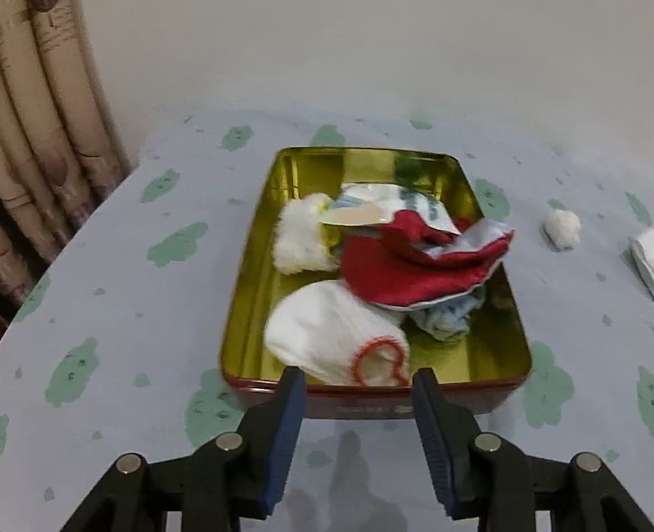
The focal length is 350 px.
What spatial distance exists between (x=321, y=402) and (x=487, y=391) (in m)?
0.091

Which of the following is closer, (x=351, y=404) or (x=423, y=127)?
(x=351, y=404)

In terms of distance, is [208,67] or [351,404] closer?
[351,404]

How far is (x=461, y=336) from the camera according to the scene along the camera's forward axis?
226mm

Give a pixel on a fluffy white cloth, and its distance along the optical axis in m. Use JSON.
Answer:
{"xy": [299, 238], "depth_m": 0.250}

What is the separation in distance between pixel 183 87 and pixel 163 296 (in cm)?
42.4

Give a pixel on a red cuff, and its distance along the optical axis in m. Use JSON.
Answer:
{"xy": [336, 334], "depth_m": 0.192}

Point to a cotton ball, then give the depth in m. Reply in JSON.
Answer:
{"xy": [562, 228], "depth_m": 0.284}

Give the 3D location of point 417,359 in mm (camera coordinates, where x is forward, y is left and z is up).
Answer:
(222, -60, -63)

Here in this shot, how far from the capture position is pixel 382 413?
0.609 ft

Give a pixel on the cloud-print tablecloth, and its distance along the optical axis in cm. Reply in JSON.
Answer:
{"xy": [139, 289], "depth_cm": 27.0}

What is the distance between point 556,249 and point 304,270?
253 mm

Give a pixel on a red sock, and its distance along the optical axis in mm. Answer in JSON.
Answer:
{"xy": [403, 272], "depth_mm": 197}

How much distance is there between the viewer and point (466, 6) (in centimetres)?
31.9

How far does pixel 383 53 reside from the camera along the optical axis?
1.323ft

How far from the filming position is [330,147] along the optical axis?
0.324 metres

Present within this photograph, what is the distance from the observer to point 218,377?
0.216 meters

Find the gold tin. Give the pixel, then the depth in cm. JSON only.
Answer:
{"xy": [499, 289], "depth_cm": 21.0}

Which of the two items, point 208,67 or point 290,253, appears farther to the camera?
point 208,67

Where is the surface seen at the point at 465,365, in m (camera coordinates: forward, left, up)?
(0.216, -0.094, -0.068)

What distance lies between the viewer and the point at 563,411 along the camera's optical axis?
0.611ft

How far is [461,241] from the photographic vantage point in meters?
0.200

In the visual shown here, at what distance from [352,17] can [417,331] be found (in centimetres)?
40.3
